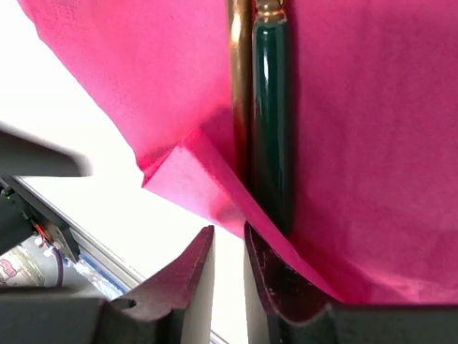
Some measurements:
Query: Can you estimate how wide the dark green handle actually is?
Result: about 1.2 cm
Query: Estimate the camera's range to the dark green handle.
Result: about 11.9 cm
